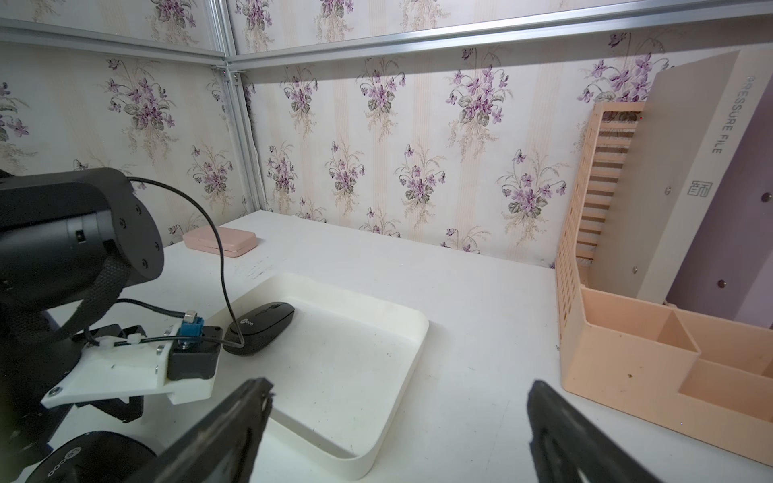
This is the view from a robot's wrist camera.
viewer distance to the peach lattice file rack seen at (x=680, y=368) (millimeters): 238
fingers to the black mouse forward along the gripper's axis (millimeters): 218
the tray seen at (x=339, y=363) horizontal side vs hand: left
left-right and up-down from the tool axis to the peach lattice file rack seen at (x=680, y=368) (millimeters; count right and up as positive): [255, -112]
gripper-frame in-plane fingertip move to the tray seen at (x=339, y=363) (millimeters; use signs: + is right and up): [-64, -193]
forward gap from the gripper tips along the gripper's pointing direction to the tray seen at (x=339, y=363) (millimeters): 177
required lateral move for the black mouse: left
